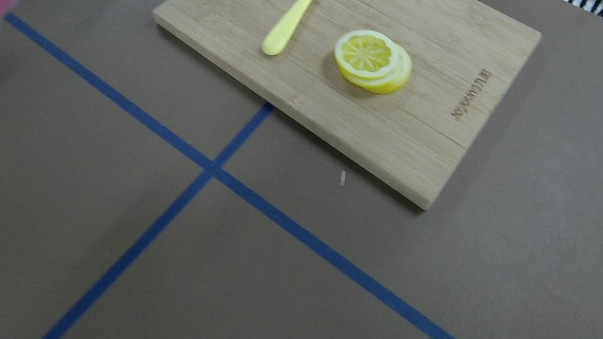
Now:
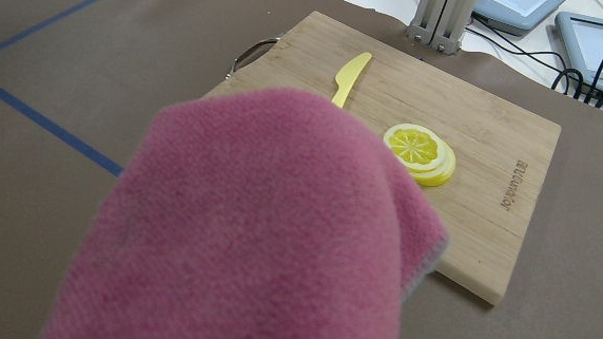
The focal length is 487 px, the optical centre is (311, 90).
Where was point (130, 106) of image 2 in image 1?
[97, 10]
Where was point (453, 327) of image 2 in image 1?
[377, 228]
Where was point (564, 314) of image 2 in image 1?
[495, 222]
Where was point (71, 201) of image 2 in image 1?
[34, 100]
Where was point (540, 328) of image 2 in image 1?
[465, 234]
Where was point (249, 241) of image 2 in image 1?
out of view
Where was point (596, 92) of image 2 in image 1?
out of view
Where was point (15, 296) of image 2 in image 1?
out of view
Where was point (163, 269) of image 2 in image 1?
out of view
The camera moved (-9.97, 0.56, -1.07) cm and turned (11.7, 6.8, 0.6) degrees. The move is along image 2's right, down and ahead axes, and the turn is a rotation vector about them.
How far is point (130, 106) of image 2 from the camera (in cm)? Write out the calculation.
In image 1: (97, 10)
Lens distortion: small
Without the rotation = (97, 10) rotated by (-11.7, -6.8, -0.6) degrees = (27, 111)
Disparity in x = 27 - 130 = -103 px
Pixels from centre = 27 - 311 = -284 px
Depth = (focal length * move right - pixels from centre * move ahead) / disparity = (487 * (-9.97) - (-284) * (-1.07)) / (-103) = (-4855.39 - 303.88) / (-103) = -5159.27 / (-103) = 50.1 cm
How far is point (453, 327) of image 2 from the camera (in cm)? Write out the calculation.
In image 1: (377, 228)
Lens distortion: small
Without the rotation = (377, 228) rotated by (-11.7, -6.8, -0.6) degrees = (324, 341)
Disparity in x = 324 - 453 = -129 px
Pixels from centre = 324 - 311 = 13 px
Depth = (focal length * move right - pixels from centre * move ahead) / disparity = (487 * (-9.97) - 13 * (-1.07)) / (-129) = (-4855.39 - (-13.91)) / (-129) = -4841.48 / (-129) = 37.5 cm
